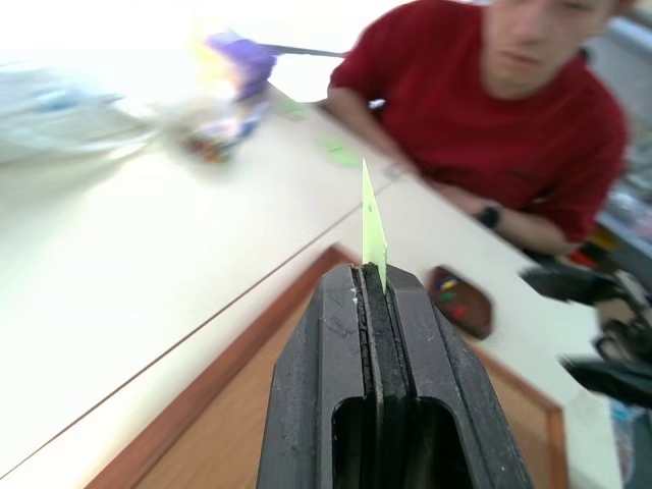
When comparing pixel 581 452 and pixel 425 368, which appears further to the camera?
pixel 581 452

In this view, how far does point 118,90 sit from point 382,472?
441mm

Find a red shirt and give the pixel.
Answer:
[479,122]

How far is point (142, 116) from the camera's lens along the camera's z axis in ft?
1.434

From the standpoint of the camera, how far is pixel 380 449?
63mm

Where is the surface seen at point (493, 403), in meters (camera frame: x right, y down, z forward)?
(0.025, 0.024, 0.060)

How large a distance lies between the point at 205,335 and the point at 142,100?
28.0cm

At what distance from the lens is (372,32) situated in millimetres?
782

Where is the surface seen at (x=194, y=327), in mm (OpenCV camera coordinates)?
(-100, 61, 305)

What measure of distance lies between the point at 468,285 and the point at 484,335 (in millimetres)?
76

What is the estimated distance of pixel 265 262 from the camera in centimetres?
39.5

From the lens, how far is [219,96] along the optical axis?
1.627 feet

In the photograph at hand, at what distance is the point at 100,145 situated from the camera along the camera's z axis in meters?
0.393

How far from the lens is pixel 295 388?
0.200 feet

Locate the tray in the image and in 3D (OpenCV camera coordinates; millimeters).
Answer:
[522,415], at (188, 162, 383)

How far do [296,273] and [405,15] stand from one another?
59.7cm

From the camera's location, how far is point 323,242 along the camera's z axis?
46.4 cm

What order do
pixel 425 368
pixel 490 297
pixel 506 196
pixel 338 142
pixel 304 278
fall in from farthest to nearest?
pixel 506 196, pixel 338 142, pixel 490 297, pixel 304 278, pixel 425 368
